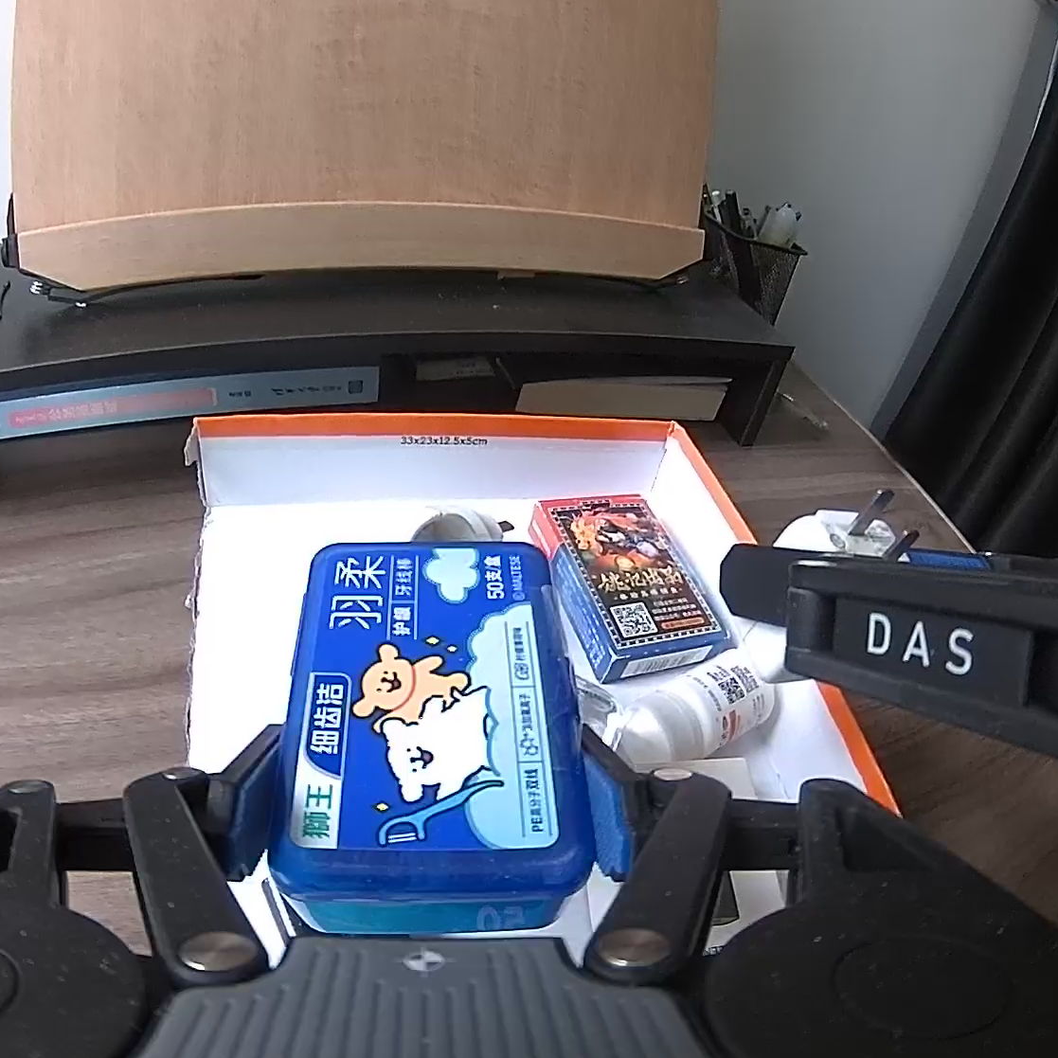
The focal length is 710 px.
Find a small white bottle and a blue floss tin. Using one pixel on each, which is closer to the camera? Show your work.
Small white bottle: at (718, 699), depth ~ 23.4 cm
Blue floss tin: at (434, 806), depth ~ 11.9 cm
Depths: 11.9 < 23.4
Closer to the camera: blue floss tin
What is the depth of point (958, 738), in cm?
27.1
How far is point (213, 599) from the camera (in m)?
0.283
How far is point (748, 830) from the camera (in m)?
0.090
